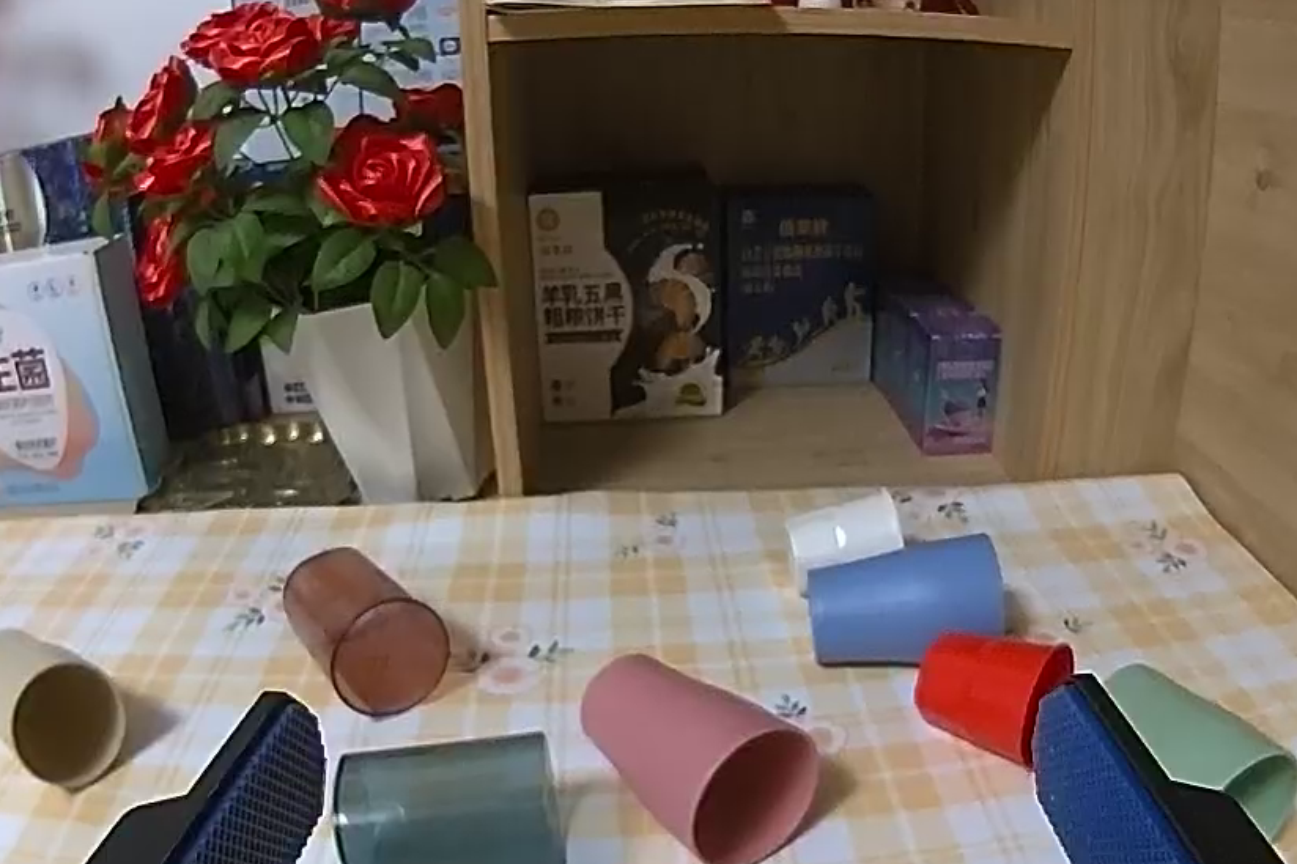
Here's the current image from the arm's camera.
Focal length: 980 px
1. Which sideways nudge to the cream cup at <46, 702> is the risky one with the pink cup at <696, 759> nearby, right or left from the camera's view? Format: JSON
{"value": "right"}
2. If the cream cup at <46, 702> is tapped gently on its left side as the camera sees it, so it shifts a bit, are the white cup at <844, 528> and the cream cup at <46, 702> further apart or closer together afterwards? Format: JSON
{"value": "closer together"}
3. A time-of-flight sensor at the camera times light round trips. Which gives the longer round trip: the grey-teal translucent cup at <452, 822> or the white cup at <844, 528>? Format: JSON
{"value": "the white cup"}
4. Consider two statements: the pink cup at <696, 759> is to the right of the grey-teal translucent cup at <452, 822>, and the pink cup at <696, 759> is to the left of the grey-teal translucent cup at <452, 822>. Which statement fails, the first claim or the second claim? Format: JSON
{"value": "the second claim"}
5. Suppose each object is pasted where the other one was. Is the white cup at <844, 528> now to the right or left of the grey-teal translucent cup at <452, 822>? Format: JSON
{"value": "left"}
